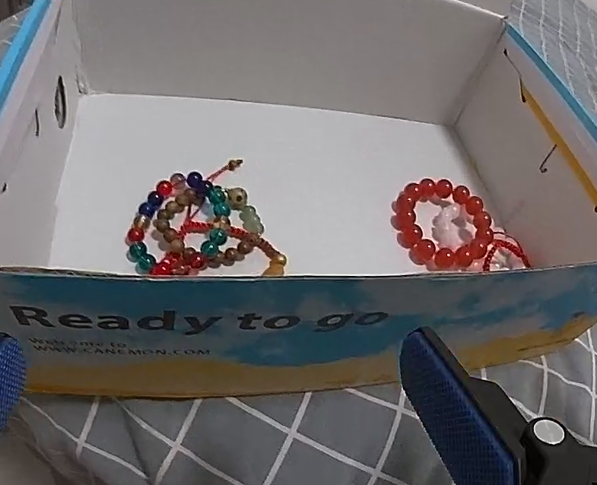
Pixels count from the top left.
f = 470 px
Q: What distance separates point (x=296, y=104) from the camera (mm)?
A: Roughly 363 millimeters.
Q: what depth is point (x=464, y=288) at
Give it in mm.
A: About 156 millimeters.
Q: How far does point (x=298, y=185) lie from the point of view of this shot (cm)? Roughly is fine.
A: The depth is 31 centimeters.
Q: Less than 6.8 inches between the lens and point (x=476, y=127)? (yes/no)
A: No.
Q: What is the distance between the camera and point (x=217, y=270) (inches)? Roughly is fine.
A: 10 inches.
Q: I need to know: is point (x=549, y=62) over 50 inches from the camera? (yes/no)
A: No.
